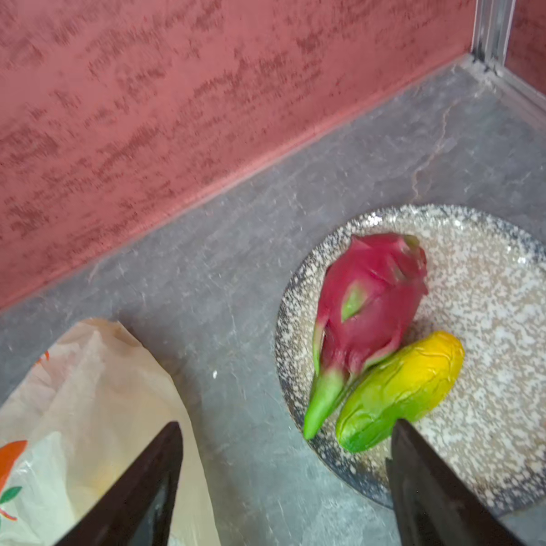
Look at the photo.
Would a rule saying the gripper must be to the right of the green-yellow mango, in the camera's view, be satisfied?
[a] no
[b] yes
[a]

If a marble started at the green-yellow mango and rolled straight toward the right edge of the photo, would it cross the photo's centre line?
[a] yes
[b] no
[b]

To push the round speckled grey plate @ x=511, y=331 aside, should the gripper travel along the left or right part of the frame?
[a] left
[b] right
[b]

